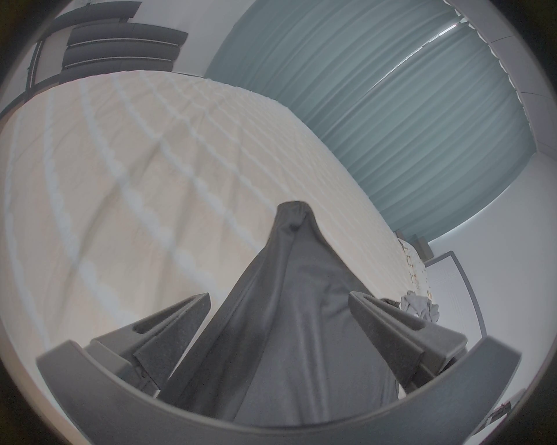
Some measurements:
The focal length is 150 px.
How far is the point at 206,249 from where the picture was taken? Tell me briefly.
Maybe 0.146 meters.
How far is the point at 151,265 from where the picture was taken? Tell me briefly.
Maybe 0.104 meters.
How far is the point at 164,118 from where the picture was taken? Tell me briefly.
Maybe 0.185 meters.
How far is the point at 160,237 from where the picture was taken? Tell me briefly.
Maybe 0.120 meters.
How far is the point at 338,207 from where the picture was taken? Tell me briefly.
Maybe 0.452 meters.
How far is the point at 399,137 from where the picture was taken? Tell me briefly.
Maybe 0.973 meters.
